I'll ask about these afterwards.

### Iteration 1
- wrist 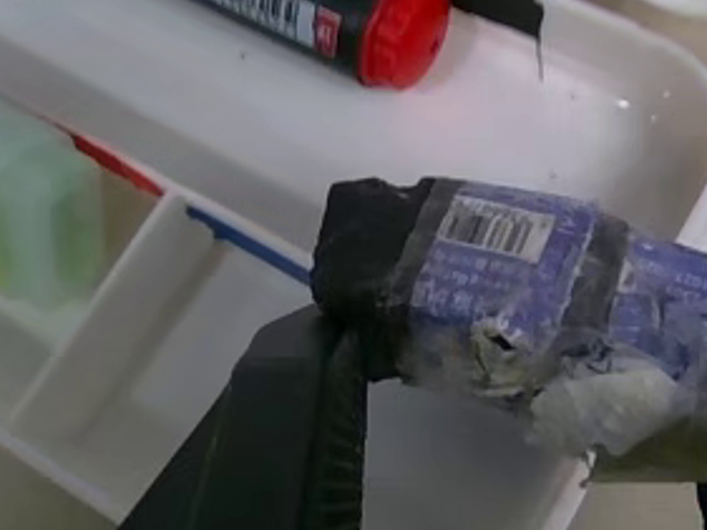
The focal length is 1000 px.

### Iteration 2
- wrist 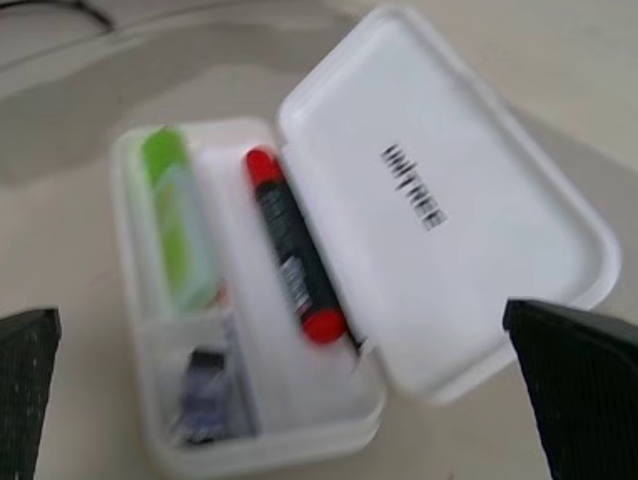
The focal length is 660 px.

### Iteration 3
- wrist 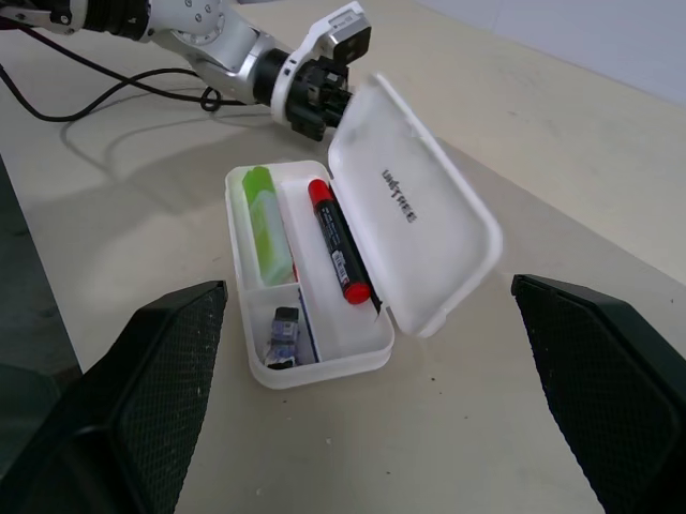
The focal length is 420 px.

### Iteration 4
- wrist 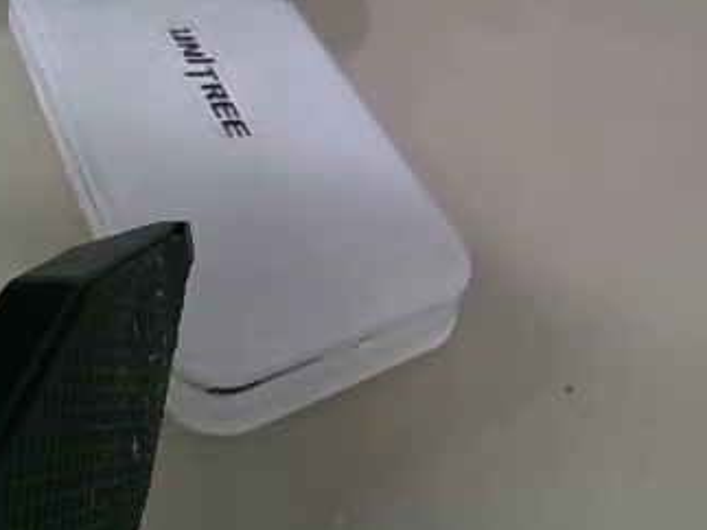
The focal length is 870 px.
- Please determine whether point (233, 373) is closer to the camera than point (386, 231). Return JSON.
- {"value": true}
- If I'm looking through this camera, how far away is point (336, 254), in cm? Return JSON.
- {"value_cm": 21}
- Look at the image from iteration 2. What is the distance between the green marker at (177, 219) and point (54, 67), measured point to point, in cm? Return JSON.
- {"value_cm": 20}
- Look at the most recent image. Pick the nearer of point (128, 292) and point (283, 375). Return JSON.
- {"value": "point (128, 292)"}
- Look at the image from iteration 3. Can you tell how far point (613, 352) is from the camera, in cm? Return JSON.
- {"value_cm": 7}
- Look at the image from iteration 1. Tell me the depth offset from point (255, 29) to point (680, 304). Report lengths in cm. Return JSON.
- {"value_cm": -7}
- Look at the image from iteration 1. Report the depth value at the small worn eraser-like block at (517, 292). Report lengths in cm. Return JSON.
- {"value_cm": 8}
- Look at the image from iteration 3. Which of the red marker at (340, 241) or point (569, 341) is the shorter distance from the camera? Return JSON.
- {"value": "point (569, 341)"}
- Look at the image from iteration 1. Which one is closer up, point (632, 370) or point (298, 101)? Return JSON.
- {"value": "point (632, 370)"}
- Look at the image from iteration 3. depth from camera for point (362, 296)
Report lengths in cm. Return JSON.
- {"value_cm": 27}
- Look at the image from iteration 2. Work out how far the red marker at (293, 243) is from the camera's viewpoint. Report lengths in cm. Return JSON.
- {"value_cm": 28}
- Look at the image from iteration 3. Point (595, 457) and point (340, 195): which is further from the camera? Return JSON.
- {"value": "point (340, 195)"}
